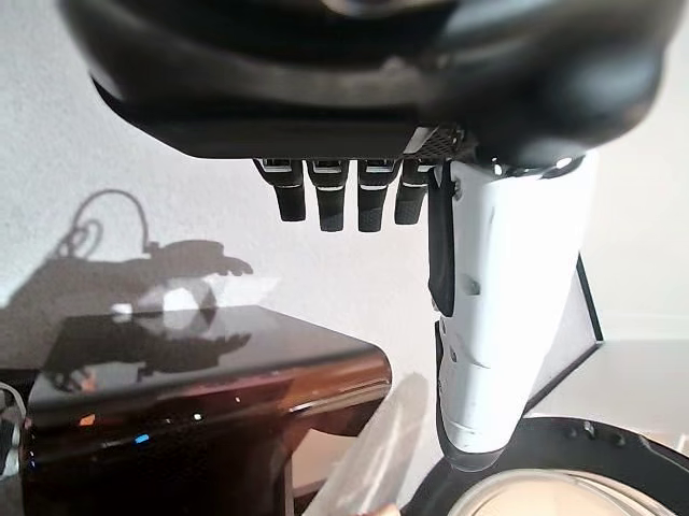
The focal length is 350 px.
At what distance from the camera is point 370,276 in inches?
32.46

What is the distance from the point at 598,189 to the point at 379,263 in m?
1.13

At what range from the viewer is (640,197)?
130.5 centimetres

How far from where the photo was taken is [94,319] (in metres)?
0.50

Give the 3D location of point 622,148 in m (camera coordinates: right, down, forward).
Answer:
(1.038, -0.394, 1.311)

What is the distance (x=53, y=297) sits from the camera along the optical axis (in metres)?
0.49

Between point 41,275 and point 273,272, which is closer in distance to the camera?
point 41,275

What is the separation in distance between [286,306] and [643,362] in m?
1.31

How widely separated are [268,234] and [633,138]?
1414mm

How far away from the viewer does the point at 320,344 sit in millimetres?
358

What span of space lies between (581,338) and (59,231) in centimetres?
171.9

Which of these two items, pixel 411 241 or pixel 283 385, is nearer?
pixel 283 385

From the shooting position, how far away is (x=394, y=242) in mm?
884

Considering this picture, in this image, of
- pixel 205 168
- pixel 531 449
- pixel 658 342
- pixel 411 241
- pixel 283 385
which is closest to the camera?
pixel 283 385

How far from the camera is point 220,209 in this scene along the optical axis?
64.1 cm

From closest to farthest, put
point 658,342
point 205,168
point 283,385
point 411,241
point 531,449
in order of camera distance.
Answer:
point 283,385, point 531,449, point 205,168, point 411,241, point 658,342

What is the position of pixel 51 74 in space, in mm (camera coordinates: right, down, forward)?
(-469, -276, 532)

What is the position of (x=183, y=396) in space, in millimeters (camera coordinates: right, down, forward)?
(-116, 100, 237)

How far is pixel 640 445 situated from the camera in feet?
1.24

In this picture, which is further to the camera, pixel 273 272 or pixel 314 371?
pixel 273 272

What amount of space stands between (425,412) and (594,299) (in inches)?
43.11

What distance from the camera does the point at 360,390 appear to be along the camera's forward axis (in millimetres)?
326

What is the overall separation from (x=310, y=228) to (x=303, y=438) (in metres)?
0.50
